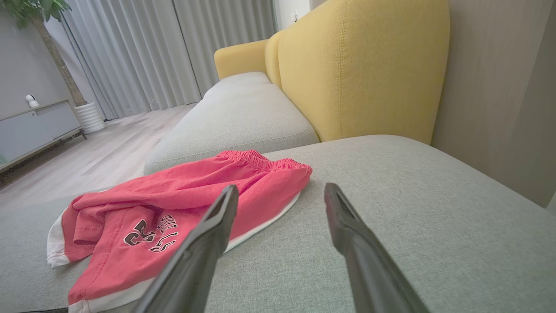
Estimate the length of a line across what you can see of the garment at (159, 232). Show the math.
True span: about 31.3 cm
Opposite edges: (50, 266), (304, 188)
Span in pixels = sqrt((304 - 50)^2 + (266 - 188)^2) = 266 px
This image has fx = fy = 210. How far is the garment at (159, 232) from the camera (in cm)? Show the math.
Depth = focal length * true span / span in pixels = 210 * 31.3 / 266 = 24.7 cm
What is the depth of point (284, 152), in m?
0.458
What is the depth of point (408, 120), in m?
0.574
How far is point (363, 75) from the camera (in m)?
0.510
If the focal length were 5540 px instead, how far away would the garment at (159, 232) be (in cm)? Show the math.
Depth = focal length * true span / span in pixels = 5540 * 31.3 / 266 = 651.9 cm
